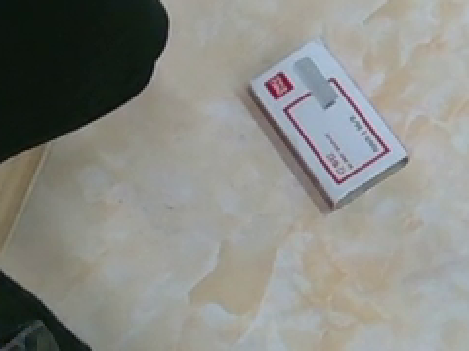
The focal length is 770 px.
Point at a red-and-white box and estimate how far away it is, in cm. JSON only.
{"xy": [327, 127], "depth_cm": 32.7}
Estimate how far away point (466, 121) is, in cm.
33.7
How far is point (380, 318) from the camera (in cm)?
31.7
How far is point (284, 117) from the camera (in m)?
0.330
